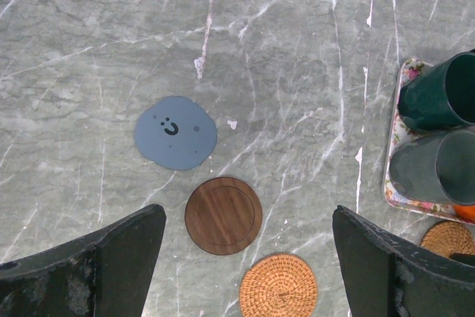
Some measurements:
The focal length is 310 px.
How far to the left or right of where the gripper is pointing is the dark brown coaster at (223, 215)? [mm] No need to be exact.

37mm to the left.

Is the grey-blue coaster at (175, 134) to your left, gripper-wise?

Yes.

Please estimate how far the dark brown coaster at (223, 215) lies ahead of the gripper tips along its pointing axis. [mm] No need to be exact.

About 107mm.

